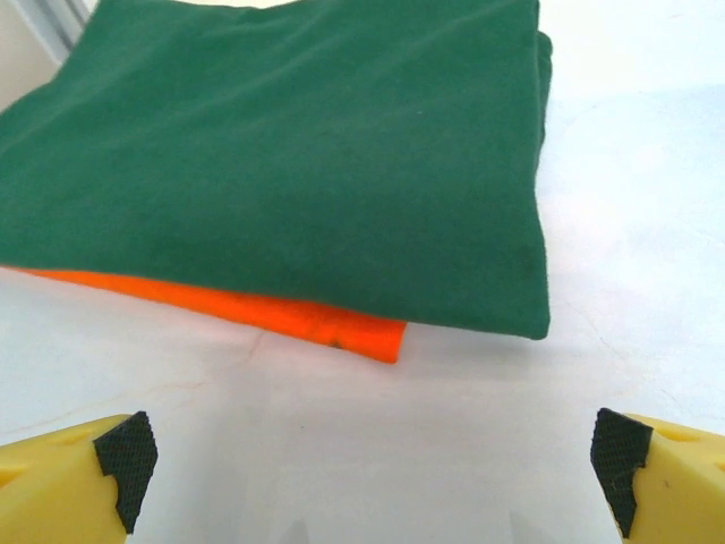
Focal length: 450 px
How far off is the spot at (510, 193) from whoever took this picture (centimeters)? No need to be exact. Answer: That's 17 centimeters.
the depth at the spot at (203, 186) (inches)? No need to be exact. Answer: It's roughly 7 inches from the lens.
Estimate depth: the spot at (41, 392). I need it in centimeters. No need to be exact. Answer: 18 centimeters.
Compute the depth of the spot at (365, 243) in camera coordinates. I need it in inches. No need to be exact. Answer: Its depth is about 6 inches.
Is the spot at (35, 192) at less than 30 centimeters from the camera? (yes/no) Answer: Yes.
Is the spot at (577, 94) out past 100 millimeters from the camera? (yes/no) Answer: Yes.
